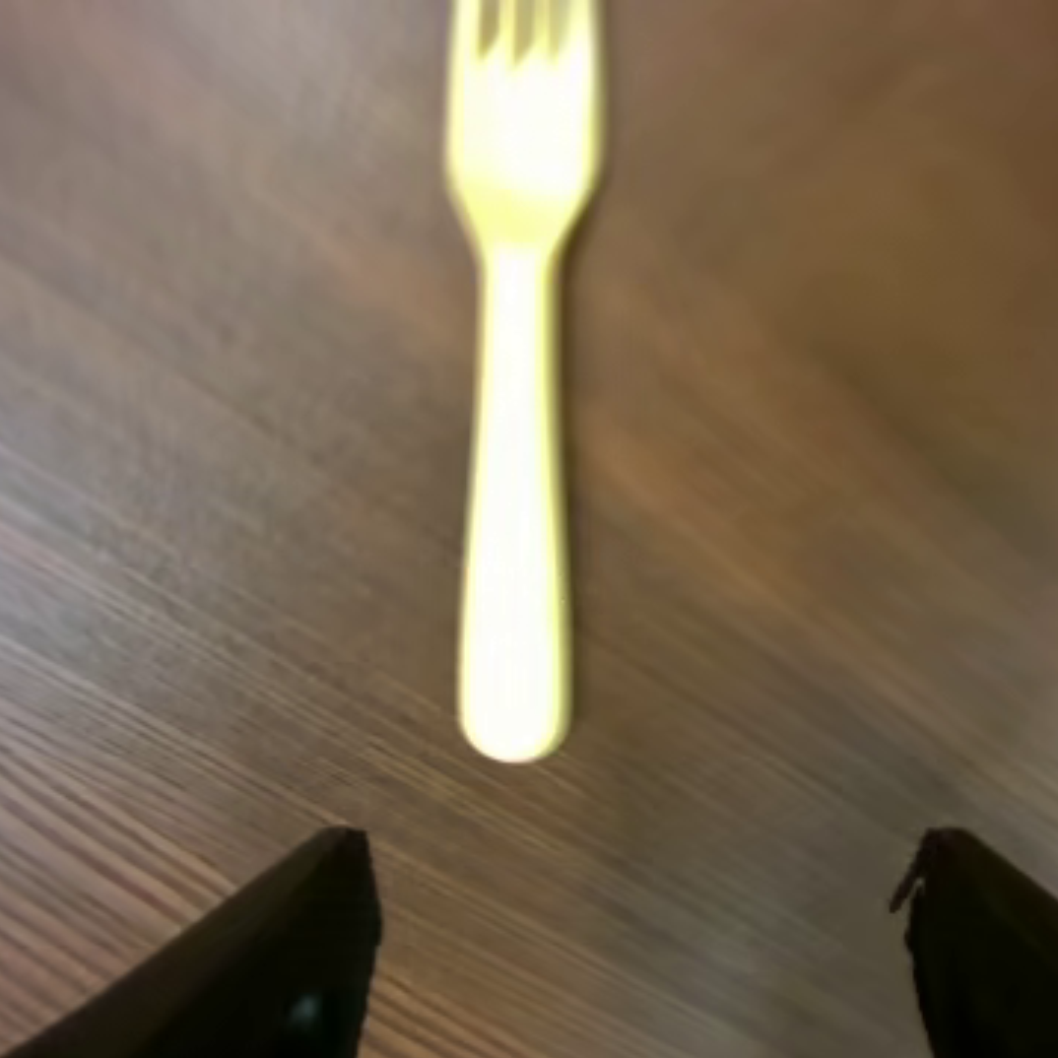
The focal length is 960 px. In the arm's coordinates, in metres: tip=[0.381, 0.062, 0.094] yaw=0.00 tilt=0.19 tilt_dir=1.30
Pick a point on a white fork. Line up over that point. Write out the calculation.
White fork: pixel (524, 54)
Going straight down, the gripper lands at: (622, 558)
Gap right in the picture ~ -0.017 m
Gap up in the picture ~ 0.094 m
Picture right, in the arm's axes = (cos(yaw), sin(yaw)) = (cos(0.00), sin(0.00)) = (1.000, 0.000)
Picture up, in the arm's axes = (-sin(yaw), cos(yaw)) = (0.000, 1.000)
Move = gap right * picture right + gap up * picture up = -0.017 * (1.000, 0.000) + 0.094 * (0.000, 1.000) = (-0.017, 0.094) m
Goal = tip + move = (0.381, 0.062) + (-0.017, 0.094) = (0.364, 0.156) m
Length of the move = sqrt((-0.017)**2 + 0.094**2) = 0.096 m
Already lined up (within 0.02 m)? 0.096 >= 0.02, so no
